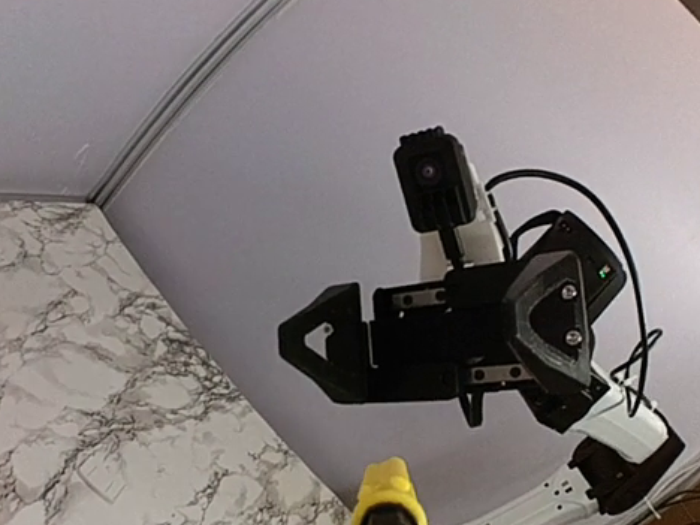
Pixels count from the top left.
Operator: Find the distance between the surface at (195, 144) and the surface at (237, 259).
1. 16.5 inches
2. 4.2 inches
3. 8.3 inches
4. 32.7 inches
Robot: 3.
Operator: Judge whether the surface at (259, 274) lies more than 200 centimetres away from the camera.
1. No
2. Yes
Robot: 1.
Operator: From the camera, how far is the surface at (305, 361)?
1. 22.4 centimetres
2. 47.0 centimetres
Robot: 1.
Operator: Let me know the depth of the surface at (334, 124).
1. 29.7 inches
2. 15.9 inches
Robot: 1.
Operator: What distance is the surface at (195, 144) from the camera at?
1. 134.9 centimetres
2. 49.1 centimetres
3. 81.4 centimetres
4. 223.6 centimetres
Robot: 3.
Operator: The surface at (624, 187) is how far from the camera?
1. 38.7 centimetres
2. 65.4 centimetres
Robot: 2.
